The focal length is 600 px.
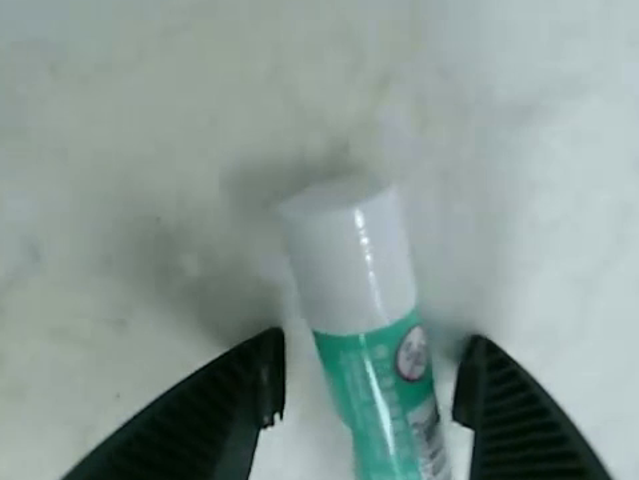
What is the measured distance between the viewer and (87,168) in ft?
0.382

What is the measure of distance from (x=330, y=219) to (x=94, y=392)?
0.072 metres

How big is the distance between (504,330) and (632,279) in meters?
0.029

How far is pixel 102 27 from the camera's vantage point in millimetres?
108

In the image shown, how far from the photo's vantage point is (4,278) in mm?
124

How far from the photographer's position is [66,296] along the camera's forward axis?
0.126 metres

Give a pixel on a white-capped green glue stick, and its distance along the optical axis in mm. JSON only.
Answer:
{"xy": [360, 296], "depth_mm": 105}

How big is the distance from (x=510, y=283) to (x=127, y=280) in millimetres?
81

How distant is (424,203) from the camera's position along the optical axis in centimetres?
12.4

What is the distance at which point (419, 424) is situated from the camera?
0.115 m

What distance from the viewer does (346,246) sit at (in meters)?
0.103

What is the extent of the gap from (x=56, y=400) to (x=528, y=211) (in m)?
0.110

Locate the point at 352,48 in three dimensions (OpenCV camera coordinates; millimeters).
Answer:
(6, -35, 112)

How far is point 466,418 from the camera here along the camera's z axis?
0.119 metres

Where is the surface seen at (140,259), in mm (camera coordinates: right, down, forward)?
(-37, 4, 123)
